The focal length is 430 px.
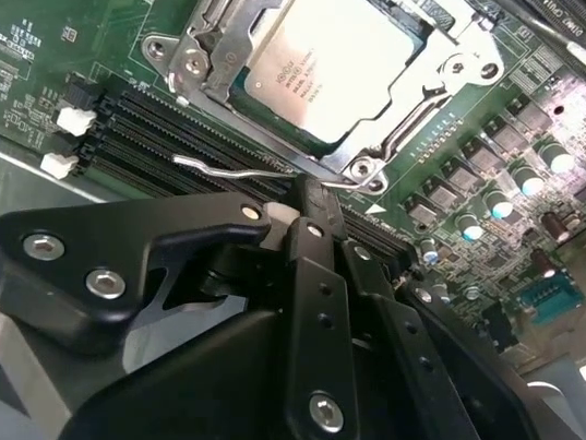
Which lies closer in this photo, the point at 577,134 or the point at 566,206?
the point at 577,134

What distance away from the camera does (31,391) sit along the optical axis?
0.065m

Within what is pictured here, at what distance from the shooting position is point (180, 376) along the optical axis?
6.5cm

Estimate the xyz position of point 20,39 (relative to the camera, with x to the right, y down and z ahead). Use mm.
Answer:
(-90, -59, 139)

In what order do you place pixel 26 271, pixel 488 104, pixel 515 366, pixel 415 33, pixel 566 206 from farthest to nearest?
pixel 515 366
pixel 566 206
pixel 488 104
pixel 415 33
pixel 26 271

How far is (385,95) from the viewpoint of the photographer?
146mm

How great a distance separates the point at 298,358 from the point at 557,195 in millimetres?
158

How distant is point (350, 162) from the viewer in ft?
0.535

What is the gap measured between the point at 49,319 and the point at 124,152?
109 mm

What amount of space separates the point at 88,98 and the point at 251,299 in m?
0.082

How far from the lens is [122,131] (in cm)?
15.6

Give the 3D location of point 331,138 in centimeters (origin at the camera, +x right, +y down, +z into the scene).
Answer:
(1.3, -2.9, 15.4)

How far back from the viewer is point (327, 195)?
0.485 feet

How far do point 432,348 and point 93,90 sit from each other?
123 millimetres

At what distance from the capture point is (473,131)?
0.529 feet

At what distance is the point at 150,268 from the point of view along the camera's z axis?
0.279 ft

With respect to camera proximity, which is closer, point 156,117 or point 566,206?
point 156,117
